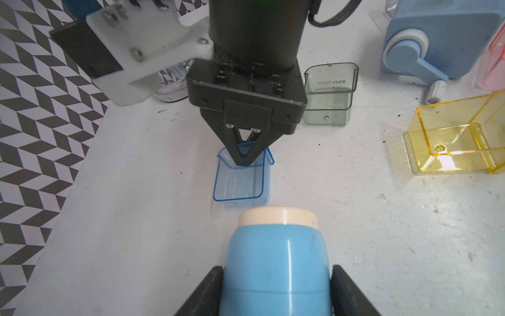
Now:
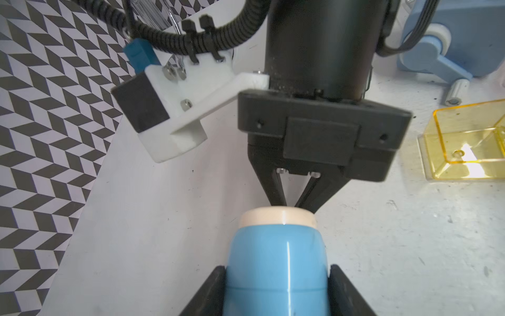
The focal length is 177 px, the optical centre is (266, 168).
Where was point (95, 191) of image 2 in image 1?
[71, 198]
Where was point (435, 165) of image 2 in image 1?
[420, 159]
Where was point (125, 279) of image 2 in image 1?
[107, 291]
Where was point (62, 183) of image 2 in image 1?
[32, 190]
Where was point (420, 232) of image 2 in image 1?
[409, 223]
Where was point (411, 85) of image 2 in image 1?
[394, 86]
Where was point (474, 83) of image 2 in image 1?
[450, 85]
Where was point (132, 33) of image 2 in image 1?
moved
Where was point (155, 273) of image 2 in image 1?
[142, 282]
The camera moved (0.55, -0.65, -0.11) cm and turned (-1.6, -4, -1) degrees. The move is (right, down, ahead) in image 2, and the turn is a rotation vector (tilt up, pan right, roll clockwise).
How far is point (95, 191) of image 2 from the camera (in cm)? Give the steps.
In image 1: (71, 198)
Lens distortion: small
Without the rotation = (71, 198) rotated by (1.6, 4, 1) degrees = (97, 188)
Parallax in y = 188 − 191 = -3 px, too small to triangulate
Depth ≈ 32.1 cm
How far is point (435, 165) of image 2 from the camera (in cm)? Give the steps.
In image 1: (420, 159)
Lens distortion: small
Without the rotation = (420, 159) rotated by (1.6, 4, 1) degrees = (444, 156)
Parallax in x = 444 − 435 = 9 px, too small to triangulate
Depth ≈ 14.3 cm
